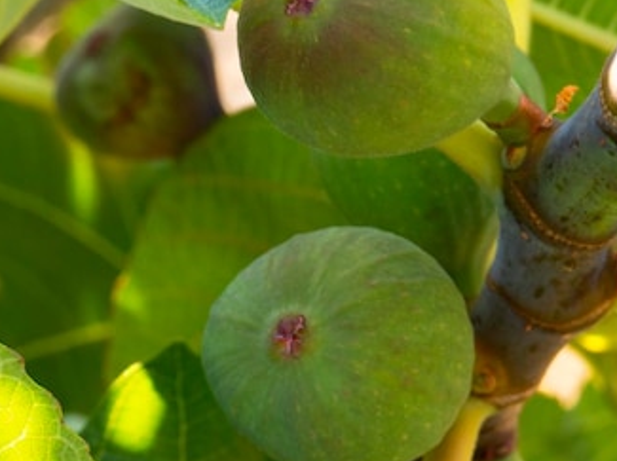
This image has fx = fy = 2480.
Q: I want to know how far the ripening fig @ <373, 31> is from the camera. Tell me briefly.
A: The z-distance from the camera to the ripening fig @ <373, 31> is 38.0 cm.
